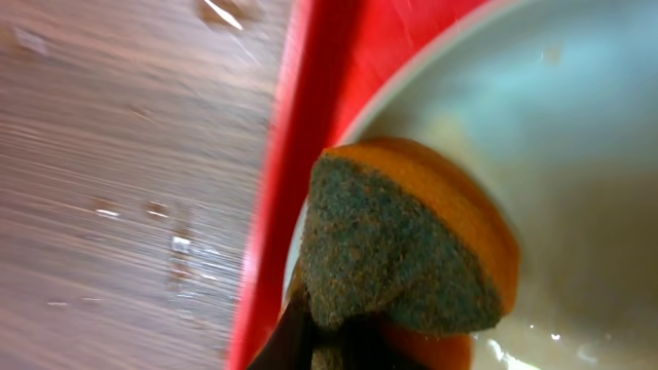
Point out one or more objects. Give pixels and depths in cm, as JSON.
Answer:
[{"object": "sponge", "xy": [400, 247], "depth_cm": 7.4}]

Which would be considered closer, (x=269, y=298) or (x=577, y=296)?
(x=577, y=296)

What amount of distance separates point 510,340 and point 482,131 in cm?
6.5

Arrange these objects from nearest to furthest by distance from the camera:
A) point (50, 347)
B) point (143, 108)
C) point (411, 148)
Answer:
point (411, 148) → point (143, 108) → point (50, 347)

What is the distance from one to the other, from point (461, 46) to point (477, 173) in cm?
3.4

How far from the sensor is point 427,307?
0.079m

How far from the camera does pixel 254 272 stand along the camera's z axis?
12.2cm

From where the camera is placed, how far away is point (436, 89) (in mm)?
90

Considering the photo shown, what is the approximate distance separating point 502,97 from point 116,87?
0.125 m

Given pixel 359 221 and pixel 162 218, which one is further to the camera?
pixel 162 218

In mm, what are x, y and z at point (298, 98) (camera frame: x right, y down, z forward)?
(-10, -27, 102)

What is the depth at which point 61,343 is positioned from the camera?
15.2 cm

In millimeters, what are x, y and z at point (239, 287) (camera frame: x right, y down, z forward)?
(-34, 38, 125)

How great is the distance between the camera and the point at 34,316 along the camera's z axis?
15.2cm

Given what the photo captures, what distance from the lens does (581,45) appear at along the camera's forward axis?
8.0cm

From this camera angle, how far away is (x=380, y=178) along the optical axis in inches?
2.85

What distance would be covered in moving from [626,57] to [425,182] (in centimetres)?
5.6

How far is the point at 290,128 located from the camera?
10.6 cm
